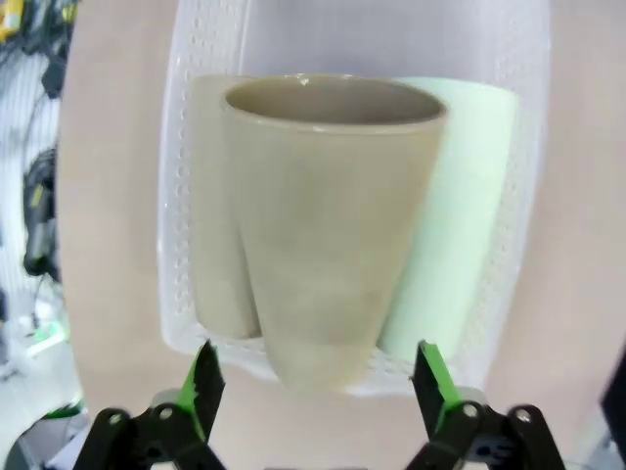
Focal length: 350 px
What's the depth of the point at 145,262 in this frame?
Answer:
Roughly 30.1 cm
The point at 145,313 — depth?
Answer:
Roughly 31.5 cm
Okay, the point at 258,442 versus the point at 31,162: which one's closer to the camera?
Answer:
The point at 258,442
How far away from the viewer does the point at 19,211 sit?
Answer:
Roughly 52.2 cm
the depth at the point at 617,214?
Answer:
Roughly 21.0 cm
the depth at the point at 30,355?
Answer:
Roughly 46.9 cm
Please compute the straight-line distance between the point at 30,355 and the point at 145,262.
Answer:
Roughly 43.4 cm
